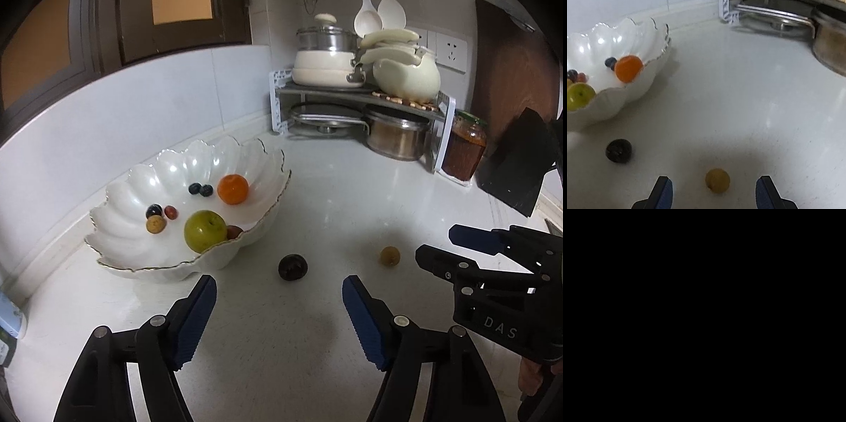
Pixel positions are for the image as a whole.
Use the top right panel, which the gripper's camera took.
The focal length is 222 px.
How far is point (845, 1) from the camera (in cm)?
25.0
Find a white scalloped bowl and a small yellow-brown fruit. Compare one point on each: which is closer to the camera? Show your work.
White scalloped bowl: pixel (592, 40), depth ≈ 37.4 cm
Small yellow-brown fruit: pixel (717, 179), depth ≈ 18.9 cm
Comparison: 18.9 < 37.4
Answer: small yellow-brown fruit
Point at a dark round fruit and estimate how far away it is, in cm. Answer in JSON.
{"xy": [619, 150], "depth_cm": 21.2}
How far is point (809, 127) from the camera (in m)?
0.252
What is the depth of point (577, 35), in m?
0.362
